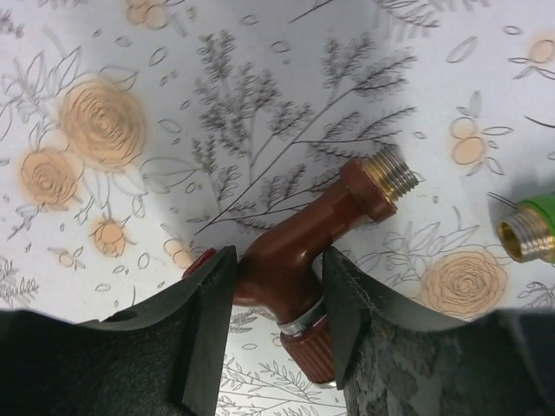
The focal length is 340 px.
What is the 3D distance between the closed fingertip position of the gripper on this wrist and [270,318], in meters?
0.047

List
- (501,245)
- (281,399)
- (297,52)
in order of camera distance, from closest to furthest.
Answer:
(297,52)
(501,245)
(281,399)

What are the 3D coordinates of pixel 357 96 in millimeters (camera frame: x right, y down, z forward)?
(31, -46, 136)

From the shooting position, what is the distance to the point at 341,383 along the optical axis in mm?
105

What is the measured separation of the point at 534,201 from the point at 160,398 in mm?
145

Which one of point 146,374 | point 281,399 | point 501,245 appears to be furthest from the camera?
point 281,399

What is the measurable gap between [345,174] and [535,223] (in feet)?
0.245

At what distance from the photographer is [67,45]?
0.138m

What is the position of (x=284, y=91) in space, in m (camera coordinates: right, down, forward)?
(0.001, -0.049, 0.138)

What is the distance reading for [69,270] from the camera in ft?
0.583

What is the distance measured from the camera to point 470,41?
0.414ft

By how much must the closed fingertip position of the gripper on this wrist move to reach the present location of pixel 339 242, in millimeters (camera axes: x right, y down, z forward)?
(28, -4, 10)

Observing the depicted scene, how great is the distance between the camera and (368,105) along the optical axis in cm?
13.7

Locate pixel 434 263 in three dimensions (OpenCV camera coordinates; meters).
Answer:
(0.072, 0.024, 0.159)

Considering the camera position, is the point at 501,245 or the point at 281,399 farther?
the point at 281,399

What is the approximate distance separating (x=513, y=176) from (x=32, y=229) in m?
0.228

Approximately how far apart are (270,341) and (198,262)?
62 millimetres

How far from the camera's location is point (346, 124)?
140mm

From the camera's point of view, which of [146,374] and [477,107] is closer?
[146,374]

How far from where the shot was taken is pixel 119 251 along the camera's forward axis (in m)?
0.171

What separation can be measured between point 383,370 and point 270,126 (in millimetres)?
106

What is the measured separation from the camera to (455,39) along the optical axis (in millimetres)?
126

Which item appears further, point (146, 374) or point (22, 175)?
point (22, 175)

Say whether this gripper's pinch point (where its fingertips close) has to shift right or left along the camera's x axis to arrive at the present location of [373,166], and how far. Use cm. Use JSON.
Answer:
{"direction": "right", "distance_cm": 3.6}

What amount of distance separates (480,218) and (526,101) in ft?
0.165

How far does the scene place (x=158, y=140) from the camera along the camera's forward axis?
5.88 inches

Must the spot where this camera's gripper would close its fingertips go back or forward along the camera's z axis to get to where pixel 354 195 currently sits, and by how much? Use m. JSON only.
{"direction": "back", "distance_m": 0.019}
